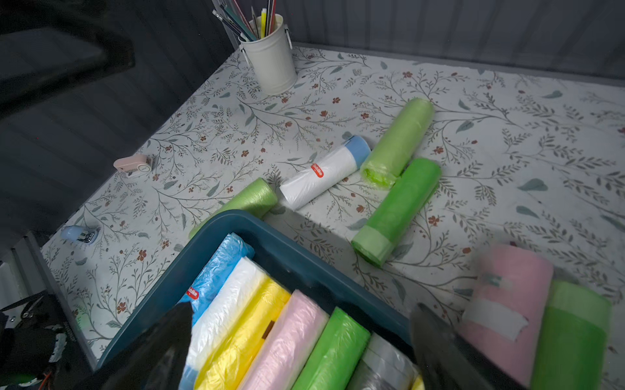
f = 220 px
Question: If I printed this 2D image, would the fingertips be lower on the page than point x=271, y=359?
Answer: No.

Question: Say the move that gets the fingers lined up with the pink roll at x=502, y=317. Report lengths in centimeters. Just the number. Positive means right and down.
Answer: 17.9, 9.6

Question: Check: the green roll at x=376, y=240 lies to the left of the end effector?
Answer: No.

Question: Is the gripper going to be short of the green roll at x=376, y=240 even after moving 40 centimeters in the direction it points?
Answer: No.

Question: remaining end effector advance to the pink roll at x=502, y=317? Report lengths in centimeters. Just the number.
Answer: 6.8

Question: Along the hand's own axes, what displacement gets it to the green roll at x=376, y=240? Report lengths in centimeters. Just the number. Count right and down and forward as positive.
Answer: 8.6, 7.7, 14.7

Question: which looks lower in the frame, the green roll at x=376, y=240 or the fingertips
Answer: The fingertips.

